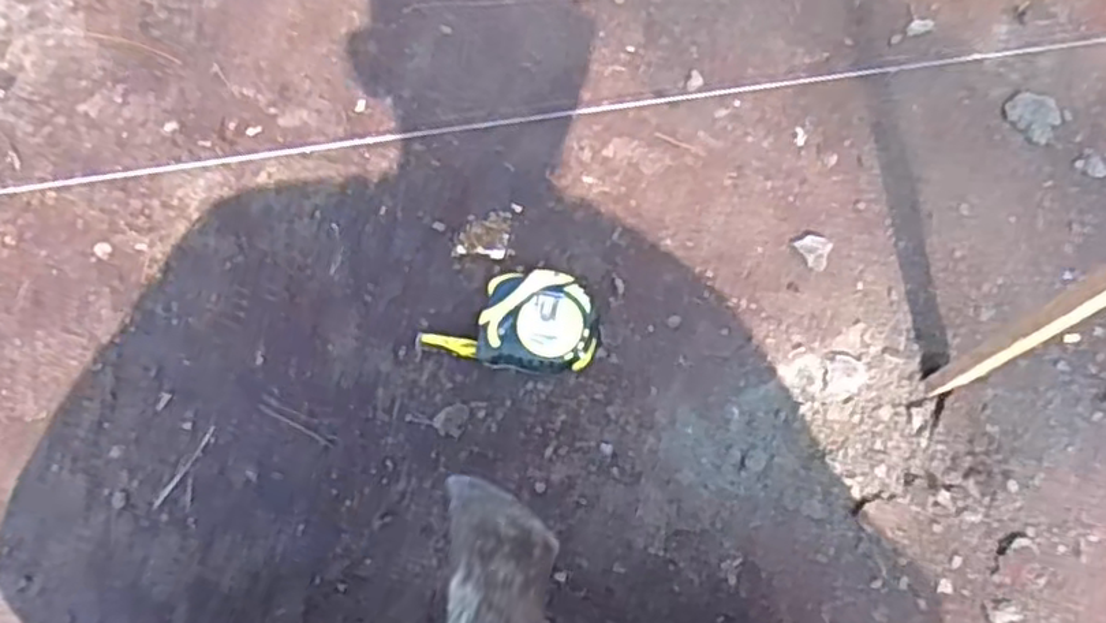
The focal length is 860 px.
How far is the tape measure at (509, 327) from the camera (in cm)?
60.2
